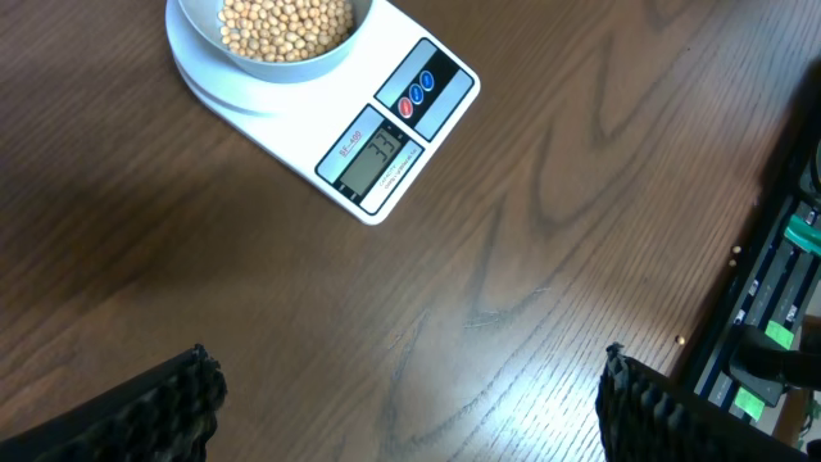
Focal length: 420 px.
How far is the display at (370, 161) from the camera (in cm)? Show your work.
True size ~ 5.1 cm
Edges: (349, 188), (391, 136)
Size in the image = sqrt((391 - 349)**2 + (188 - 136)**2) = 67 px
Depth = focal length * true size / size in the image = 420 * 5.1 / 67 = 32.0 cm
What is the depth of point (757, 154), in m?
0.39
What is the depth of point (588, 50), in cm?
37.7
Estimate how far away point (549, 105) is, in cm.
36.2
